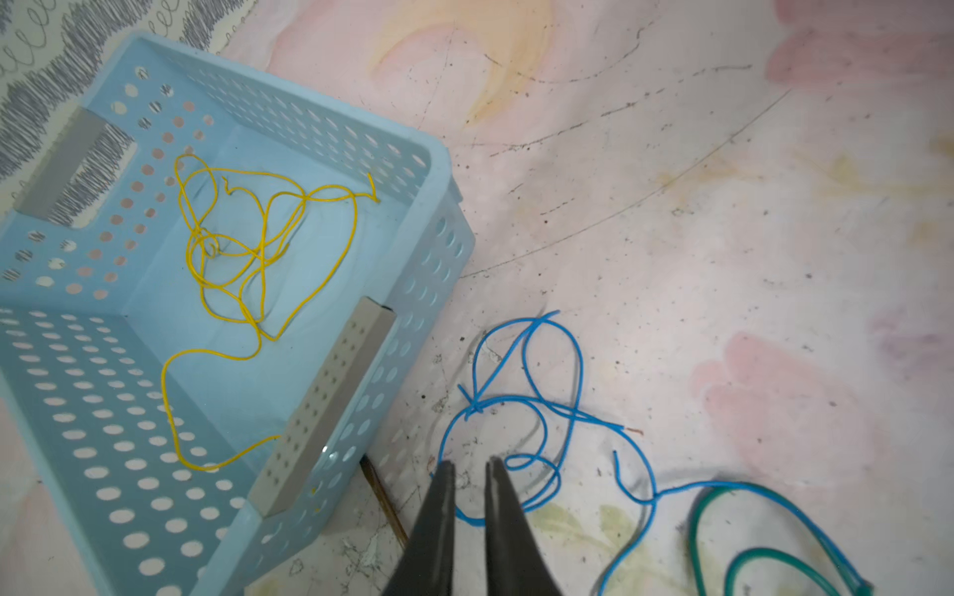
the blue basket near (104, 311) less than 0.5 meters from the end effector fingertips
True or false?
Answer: True
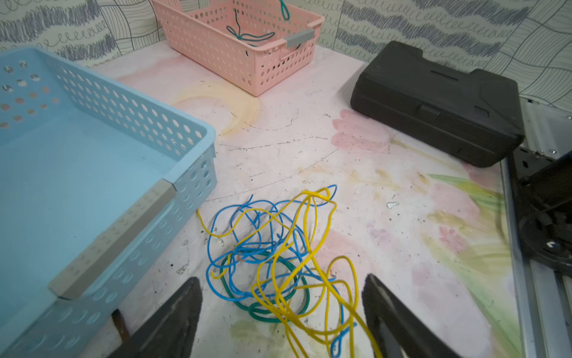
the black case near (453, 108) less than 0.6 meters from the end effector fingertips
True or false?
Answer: True
